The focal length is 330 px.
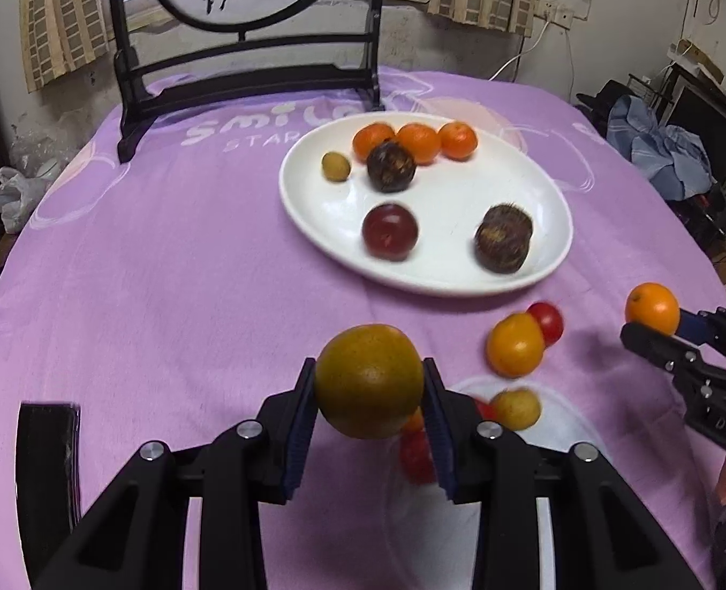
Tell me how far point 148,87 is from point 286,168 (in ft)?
1.528

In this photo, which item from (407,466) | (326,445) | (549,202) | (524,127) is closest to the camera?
(407,466)

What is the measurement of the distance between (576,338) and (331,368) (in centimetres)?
20.4

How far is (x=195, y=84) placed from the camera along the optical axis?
1.115 ft

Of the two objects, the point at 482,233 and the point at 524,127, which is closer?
the point at 482,233

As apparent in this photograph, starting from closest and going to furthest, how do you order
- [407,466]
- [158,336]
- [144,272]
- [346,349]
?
1. [346,349]
2. [407,466]
3. [158,336]
4. [144,272]

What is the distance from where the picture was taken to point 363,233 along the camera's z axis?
217 mm

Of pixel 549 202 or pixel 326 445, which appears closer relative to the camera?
pixel 326 445

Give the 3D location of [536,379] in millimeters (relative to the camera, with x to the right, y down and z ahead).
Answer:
(115, 57, 192)

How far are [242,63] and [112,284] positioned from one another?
944mm

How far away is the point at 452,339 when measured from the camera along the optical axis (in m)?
0.206

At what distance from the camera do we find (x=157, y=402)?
0.541 feet

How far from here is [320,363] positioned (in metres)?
0.107

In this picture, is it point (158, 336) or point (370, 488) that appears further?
point (158, 336)

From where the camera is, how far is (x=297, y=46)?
0.789m

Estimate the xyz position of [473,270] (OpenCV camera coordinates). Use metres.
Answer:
(0.080, -0.018, 0.231)

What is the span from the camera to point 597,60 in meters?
0.817

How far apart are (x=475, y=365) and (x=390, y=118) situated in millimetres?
277

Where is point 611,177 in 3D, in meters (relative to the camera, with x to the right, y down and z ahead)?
(0.355, -0.166, 0.350)

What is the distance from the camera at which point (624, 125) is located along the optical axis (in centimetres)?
73.8

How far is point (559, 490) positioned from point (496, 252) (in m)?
0.178

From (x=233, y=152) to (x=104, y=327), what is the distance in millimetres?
221

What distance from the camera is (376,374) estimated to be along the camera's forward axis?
100 mm
